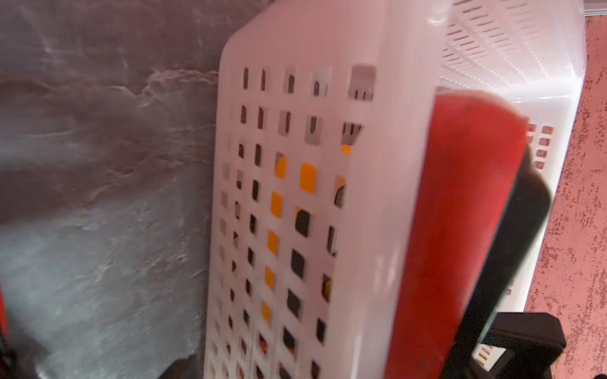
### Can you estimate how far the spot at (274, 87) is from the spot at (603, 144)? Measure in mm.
675

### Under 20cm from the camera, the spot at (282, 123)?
Yes

